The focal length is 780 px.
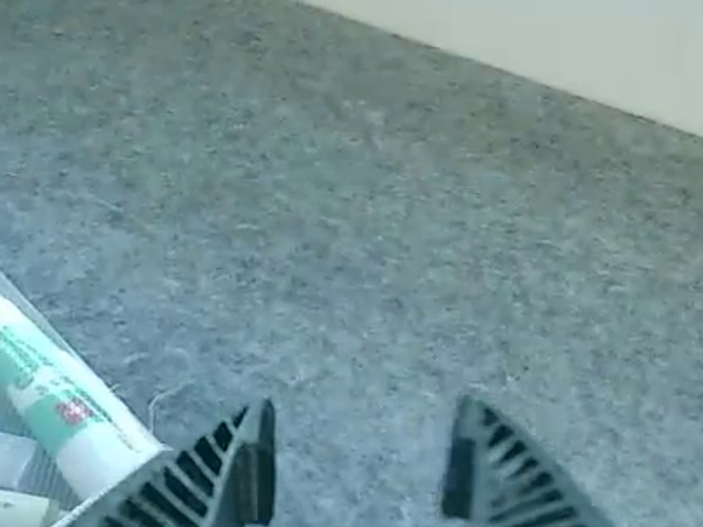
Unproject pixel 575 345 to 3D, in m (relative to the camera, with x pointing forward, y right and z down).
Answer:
(0.323, 0.091, 0.033)

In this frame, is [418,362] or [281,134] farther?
[281,134]

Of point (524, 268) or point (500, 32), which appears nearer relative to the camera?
point (524, 268)

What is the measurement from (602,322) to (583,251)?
44 millimetres

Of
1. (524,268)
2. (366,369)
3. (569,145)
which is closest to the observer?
(366,369)

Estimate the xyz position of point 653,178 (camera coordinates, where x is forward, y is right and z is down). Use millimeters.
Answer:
(416, 158, -45)

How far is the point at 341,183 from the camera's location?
37.4 cm

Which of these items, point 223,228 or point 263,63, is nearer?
point 223,228

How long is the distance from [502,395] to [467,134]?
0.560ft

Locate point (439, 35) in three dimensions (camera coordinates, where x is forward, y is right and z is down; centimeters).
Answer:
(47.7, 5.3, -13.8)

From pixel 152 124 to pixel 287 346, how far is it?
0.152 meters

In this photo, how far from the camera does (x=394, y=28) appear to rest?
0.485 metres

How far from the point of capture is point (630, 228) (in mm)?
383

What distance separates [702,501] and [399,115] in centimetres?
23.8

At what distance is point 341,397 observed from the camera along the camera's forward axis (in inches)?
11.23

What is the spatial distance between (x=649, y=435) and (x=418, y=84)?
237mm

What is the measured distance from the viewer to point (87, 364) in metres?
0.279

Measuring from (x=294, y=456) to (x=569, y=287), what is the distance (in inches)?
5.95

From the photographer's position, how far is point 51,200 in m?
0.335

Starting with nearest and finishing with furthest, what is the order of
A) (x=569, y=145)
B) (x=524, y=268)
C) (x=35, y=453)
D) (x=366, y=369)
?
1. (x=35, y=453)
2. (x=366, y=369)
3. (x=524, y=268)
4. (x=569, y=145)

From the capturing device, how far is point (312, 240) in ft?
1.125

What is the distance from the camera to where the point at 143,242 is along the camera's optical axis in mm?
326

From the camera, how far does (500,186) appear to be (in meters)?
0.391
